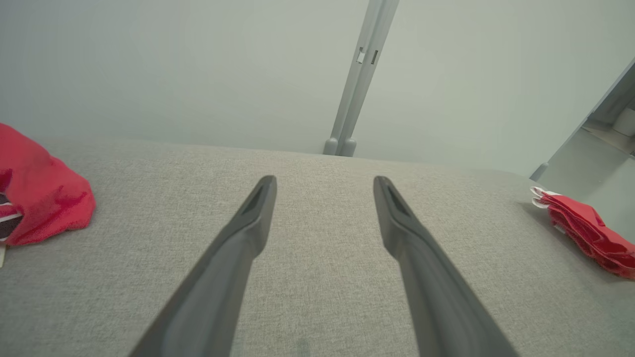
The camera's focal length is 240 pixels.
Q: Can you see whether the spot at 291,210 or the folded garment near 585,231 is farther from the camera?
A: the folded garment near 585,231
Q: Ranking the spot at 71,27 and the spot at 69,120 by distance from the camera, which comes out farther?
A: the spot at 69,120
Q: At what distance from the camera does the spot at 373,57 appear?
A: about 58.0 centimeters
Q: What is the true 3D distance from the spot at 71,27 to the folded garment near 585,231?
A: about 91.6 centimeters
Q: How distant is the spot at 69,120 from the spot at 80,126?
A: about 2.3 centimeters
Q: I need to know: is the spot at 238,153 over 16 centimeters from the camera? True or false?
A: true
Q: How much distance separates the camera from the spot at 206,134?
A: about 60.8 centimeters
